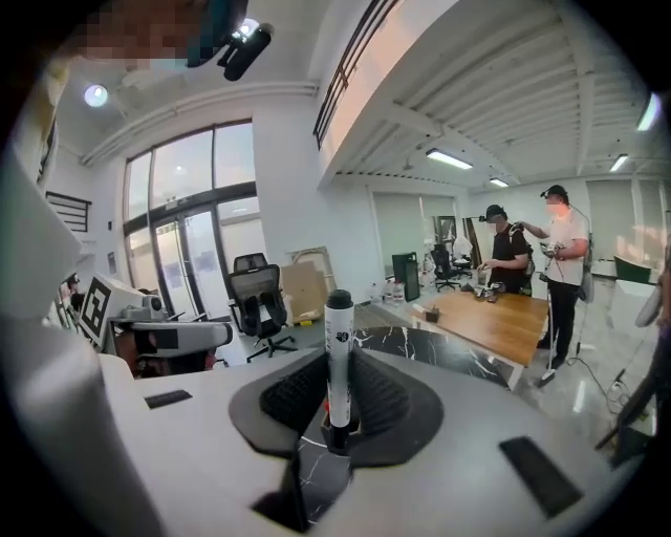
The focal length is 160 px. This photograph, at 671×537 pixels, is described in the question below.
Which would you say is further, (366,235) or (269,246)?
(366,235)

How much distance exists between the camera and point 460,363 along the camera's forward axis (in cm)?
42.2

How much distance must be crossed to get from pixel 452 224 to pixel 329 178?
459.0 centimetres

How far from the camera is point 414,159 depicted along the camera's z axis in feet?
8.910

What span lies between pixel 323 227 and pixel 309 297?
1498 mm

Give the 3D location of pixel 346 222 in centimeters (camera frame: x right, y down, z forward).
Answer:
(16.5, -108.8, 346.6)

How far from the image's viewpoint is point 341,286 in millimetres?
3522

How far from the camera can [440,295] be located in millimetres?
3471

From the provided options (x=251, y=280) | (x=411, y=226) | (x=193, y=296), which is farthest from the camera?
(x=411, y=226)

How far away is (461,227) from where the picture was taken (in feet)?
15.473

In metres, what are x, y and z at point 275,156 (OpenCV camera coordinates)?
(-1.358, -2.437, 2.812)

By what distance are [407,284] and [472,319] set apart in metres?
2.491

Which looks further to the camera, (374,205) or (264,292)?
(374,205)

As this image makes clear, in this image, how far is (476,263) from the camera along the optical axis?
14.808ft

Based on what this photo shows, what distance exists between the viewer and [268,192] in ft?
9.480

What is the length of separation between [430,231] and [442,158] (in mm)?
2836

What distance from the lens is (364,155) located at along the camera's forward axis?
2.523 meters

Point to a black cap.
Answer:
(339,299)
